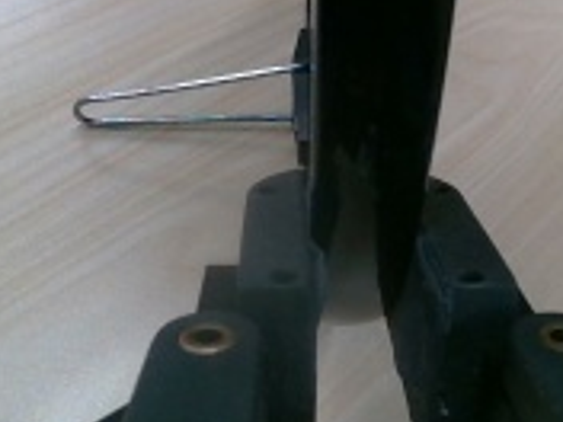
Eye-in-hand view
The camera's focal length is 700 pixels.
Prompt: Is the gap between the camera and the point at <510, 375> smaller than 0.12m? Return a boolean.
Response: true

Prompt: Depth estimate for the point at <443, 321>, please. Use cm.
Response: roughly 7.8cm

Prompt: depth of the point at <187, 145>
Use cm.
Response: roughly 22.2cm

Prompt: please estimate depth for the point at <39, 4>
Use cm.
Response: roughly 24.1cm

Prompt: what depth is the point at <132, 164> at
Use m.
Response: roughly 0.215m

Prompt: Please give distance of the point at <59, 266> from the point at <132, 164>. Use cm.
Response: roughly 4.0cm

